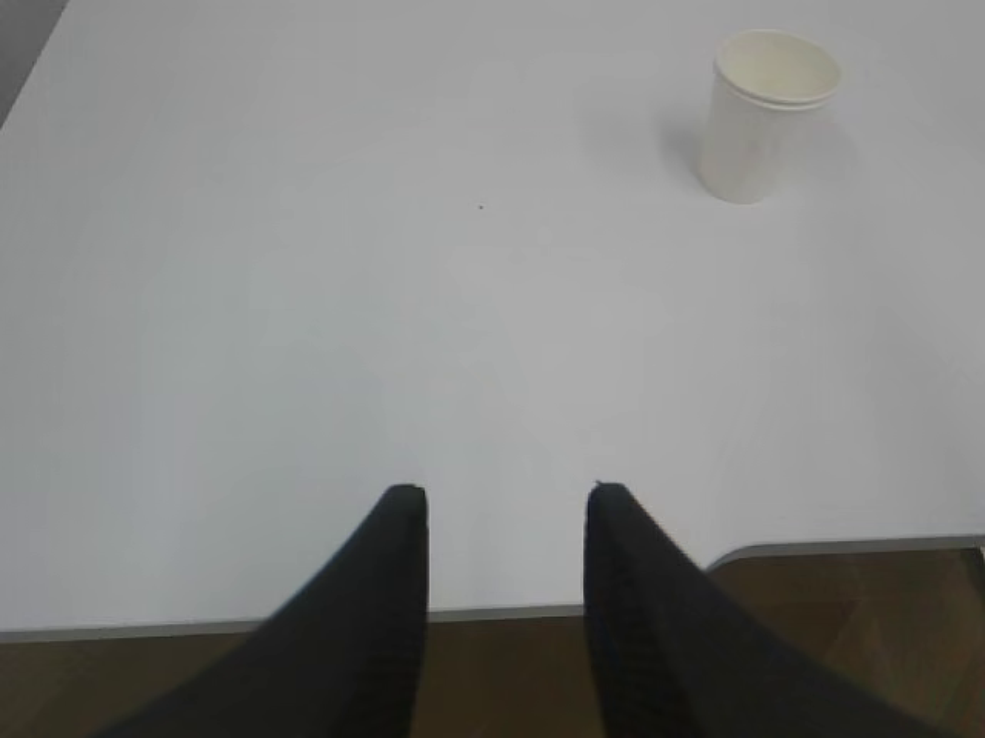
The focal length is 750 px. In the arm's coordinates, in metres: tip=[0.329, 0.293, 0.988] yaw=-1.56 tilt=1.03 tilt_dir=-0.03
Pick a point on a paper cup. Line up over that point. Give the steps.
Paper cup: at (774, 77)
Spot straight below the gripper: below the image
Error right in the image: about 0.181 m
Error up in the image: about 0.374 m
Image right, in the arm's axes = (cos(yaw), sin(yaw)) = (cos(-1.56), sin(-1.56)) = (0.011, -1.000)
Image up, in the arm's axes = (-sin(yaw), cos(yaw)) = (1.000, 0.011)
Move = error right * image right + error up * image up = 0.181 * (0.011, -1.000) + 0.374 * (1.000, 0.011) = (0.376, -0.177) m
Goal = tip + move = (0.329, 0.293) + (0.376, -0.177) = (0.705, 0.116) m
Distance to move = sqrt(0.376^2 + (-0.177)^2) = 0.416 m
Lined up to begin with (within 0.02 m)? 0.416 >= 0.02, so no
